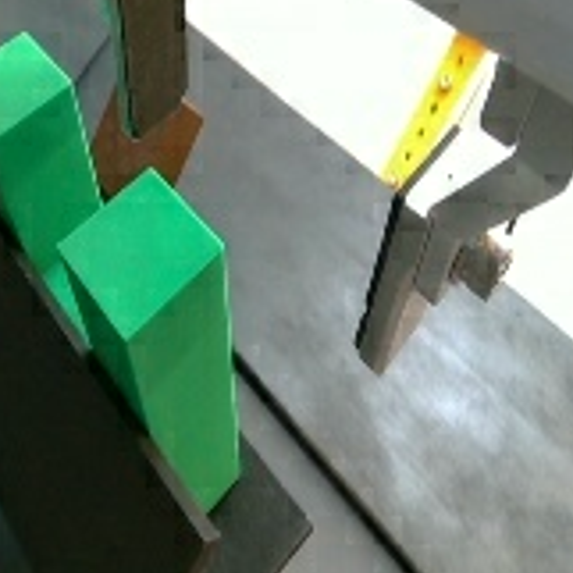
Input: What distance separates the point at <354, 240> from the camera? (Unit: centimetres) Use a full sentence.
Output: The camera sees the point at <354, 240> at a depth of 46.5 cm.
Input: What distance separates the point at <204, 553> from the camera? (Unit: centimetres) Use a full sentence.
Output: The camera sees the point at <204, 553> at a depth of 13.1 cm.
Input: What distance separates the point at <62, 218> from the camera? (Unit: centimetres) Use a full sentence.
Output: The camera sees the point at <62, 218> at a depth of 18.2 cm.
Input: What distance separates the point at <261, 222> from the camera? (Unit: centimetres) Use a full sentence.
Output: The camera sees the point at <261, 222> at a depth of 46.6 cm.
Input: What distance separates the point at <8, 122> from the camera? (Unit: centimetres) Use a full sentence.
Output: The camera sees the point at <8, 122> at a depth of 15.5 cm.
